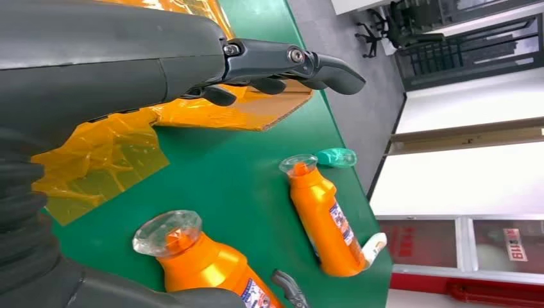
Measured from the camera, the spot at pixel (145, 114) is 27 cm away.
